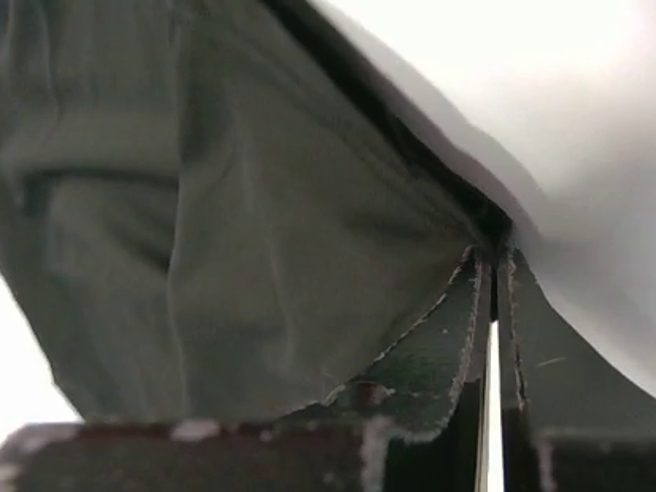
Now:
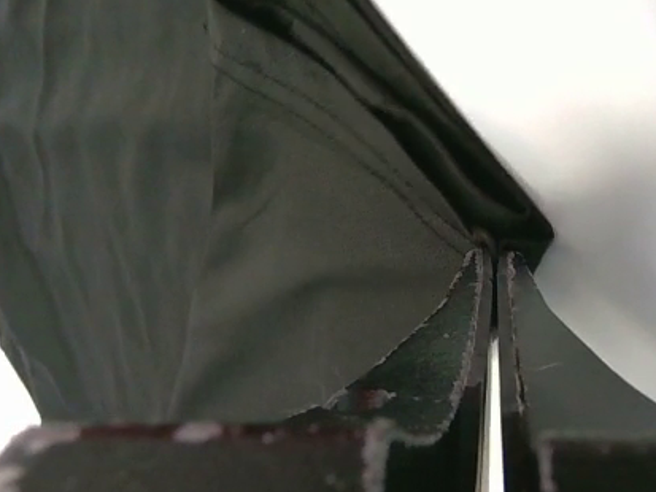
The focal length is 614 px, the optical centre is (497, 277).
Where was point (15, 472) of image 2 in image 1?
on the gripper
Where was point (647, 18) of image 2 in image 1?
out of view
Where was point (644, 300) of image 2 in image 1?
out of view
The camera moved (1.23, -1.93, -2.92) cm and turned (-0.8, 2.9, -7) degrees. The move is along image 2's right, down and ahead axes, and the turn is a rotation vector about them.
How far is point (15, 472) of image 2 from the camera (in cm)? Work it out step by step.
Same point in image 1: it moves with the camera, so can't triangulate
Depth ≈ 3.5 cm
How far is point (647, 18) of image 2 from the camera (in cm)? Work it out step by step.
Same point in image 1: out of view, so can't triangulate
Depth ≈ 15.2 cm
